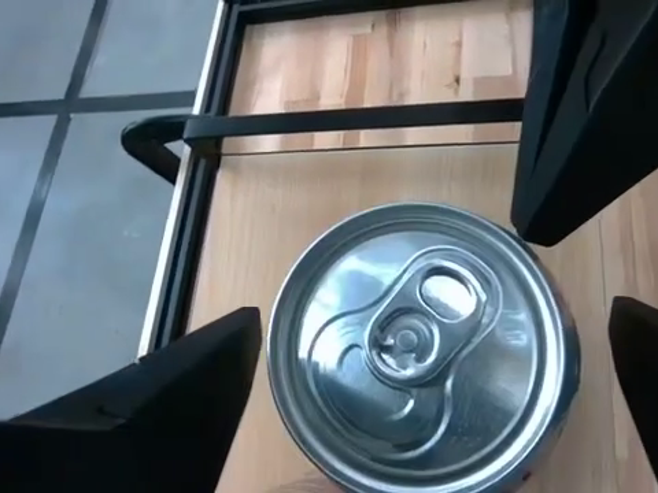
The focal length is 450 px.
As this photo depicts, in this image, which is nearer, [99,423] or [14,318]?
[99,423]

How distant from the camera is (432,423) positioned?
0.354 ft

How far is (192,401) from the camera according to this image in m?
0.079

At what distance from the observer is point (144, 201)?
158.0cm

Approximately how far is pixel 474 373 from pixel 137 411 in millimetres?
77

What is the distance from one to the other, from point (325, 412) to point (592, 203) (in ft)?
0.278

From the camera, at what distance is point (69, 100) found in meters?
1.865

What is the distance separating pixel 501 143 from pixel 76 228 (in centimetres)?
172.5

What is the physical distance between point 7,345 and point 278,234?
172.3 cm

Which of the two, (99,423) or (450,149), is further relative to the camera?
(450,149)

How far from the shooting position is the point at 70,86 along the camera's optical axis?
6.206 ft

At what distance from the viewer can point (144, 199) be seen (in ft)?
5.199

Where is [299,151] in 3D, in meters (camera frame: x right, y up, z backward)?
(-0.015, 0.052, -0.245)

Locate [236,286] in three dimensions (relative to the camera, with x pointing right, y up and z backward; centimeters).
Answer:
(-4.6, -2.1, -23.1)

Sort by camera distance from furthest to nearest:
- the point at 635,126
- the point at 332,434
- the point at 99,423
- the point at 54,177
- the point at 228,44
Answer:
the point at 54,177
the point at 228,44
the point at 332,434
the point at 635,126
the point at 99,423

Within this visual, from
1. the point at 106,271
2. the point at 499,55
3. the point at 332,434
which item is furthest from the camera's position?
the point at 106,271

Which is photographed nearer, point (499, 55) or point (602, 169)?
point (602, 169)

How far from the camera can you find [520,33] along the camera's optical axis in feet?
1.266

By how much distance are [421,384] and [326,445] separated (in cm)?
2.9

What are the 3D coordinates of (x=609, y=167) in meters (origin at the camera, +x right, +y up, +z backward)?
(0.063, 0.018, -0.093)

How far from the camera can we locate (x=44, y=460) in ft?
0.167

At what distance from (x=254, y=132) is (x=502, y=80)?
259 mm

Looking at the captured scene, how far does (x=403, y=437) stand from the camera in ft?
0.357
